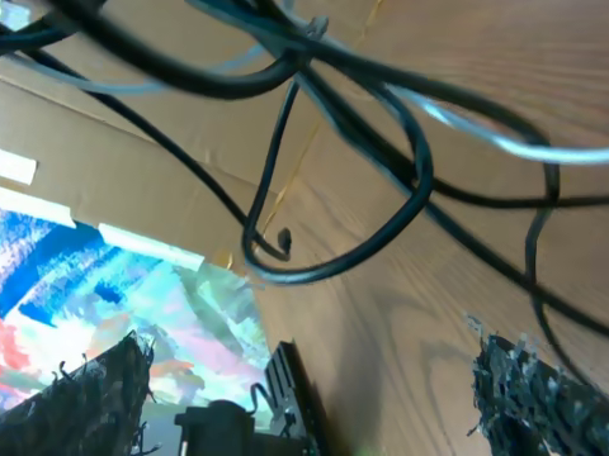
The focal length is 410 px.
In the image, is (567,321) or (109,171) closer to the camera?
(567,321)

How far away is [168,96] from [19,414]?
81.2 centimetres

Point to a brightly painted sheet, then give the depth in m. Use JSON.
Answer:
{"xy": [53, 279], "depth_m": 0.878}

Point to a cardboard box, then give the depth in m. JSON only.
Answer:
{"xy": [93, 110], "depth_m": 0.773}

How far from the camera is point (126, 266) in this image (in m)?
0.907

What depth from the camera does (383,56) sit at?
720 mm

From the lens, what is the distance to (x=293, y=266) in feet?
2.433

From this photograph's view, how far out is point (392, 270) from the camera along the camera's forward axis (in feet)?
1.583

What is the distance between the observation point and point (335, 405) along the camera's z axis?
48.9 centimetres

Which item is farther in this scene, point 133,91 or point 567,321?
point 133,91

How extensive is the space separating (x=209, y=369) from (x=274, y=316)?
438 mm

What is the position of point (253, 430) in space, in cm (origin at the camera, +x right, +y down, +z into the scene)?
(-5.4, 21.3, 43.2)

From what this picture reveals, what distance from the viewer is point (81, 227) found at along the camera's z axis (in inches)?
33.50

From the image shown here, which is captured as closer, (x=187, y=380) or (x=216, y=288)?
(x=216, y=288)

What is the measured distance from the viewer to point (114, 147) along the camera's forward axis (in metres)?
0.806

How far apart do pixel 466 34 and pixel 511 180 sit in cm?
24.9

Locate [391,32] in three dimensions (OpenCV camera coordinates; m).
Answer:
(0.154, -0.347, 0.724)

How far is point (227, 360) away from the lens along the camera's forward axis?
1.076 metres

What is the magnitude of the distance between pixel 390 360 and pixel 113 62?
0.704m
